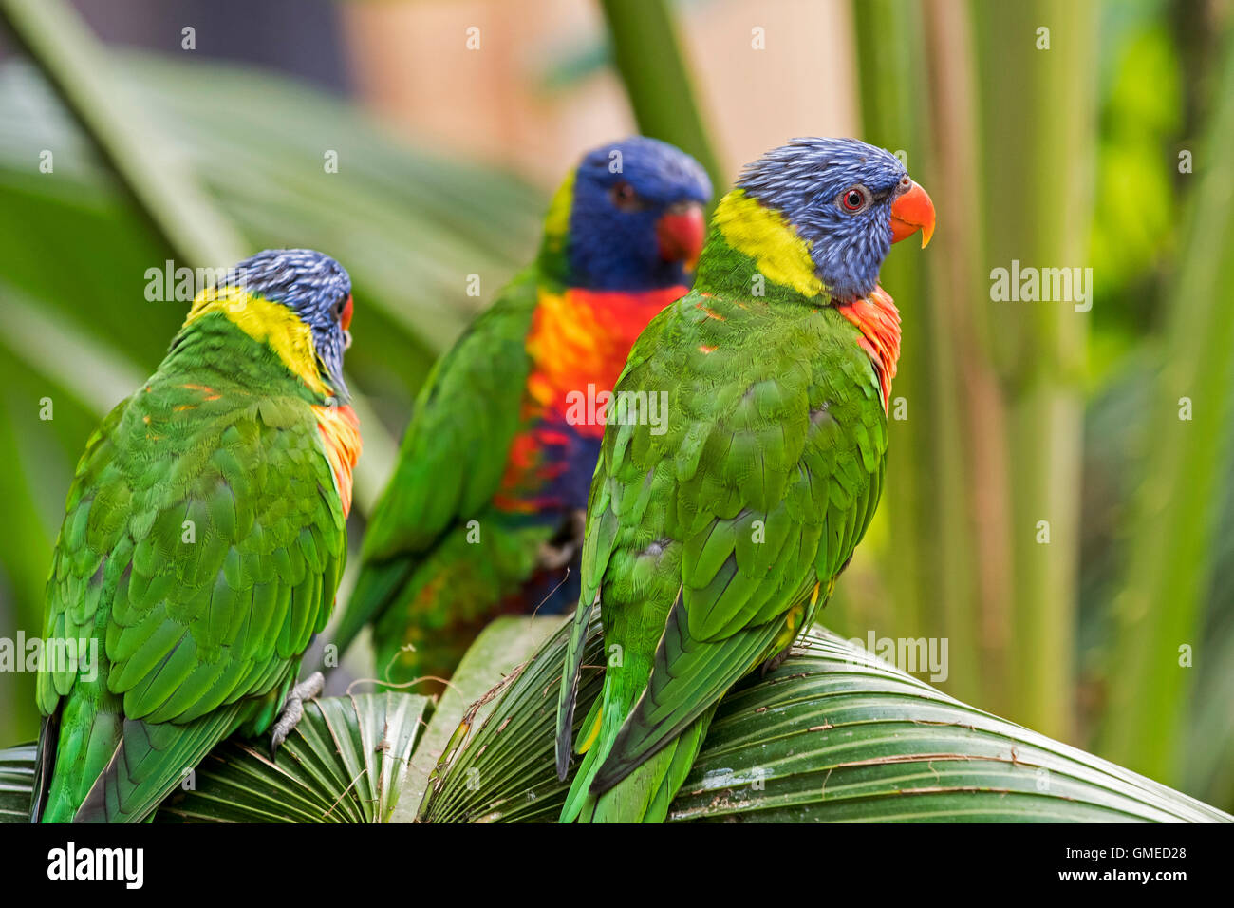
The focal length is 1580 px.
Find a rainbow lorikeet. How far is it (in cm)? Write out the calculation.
Pixel: (739, 464)
Edge pixels: (606, 821), (858, 143)
Span in pixels = √((858 - 606)² + (821 - 143)²) = 723 px
Physical span ≈ 22.0 cm
Distance from the camera = focal length × physical span / span in pixels = 1580 × 22.0 / 723 = 48.1 cm
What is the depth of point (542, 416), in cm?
70.5
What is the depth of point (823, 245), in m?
0.516
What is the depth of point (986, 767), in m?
0.442
